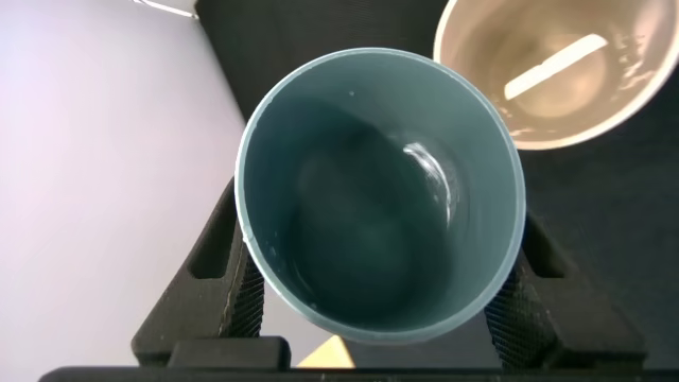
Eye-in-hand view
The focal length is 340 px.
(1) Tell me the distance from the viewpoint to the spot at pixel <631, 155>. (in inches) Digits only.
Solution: 7.6
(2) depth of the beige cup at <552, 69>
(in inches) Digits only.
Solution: 8.1
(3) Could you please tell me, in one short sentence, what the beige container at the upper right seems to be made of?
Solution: It seems to be made of a smooth, glossy material, perhaps ceramic or hard plastic.
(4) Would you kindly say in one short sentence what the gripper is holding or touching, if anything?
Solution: The gripper appears to be holding a teal cup between its two black fingers.
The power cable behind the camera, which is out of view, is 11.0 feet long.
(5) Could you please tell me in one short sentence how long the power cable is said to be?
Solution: The power cable is said to be 11.0 feet long.
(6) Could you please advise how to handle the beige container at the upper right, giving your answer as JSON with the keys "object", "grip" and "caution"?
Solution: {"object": "beige container", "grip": "hold it gently by opposite sides of the rim", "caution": "avoid squeezing hard or dropping it, as it may be breakable"}
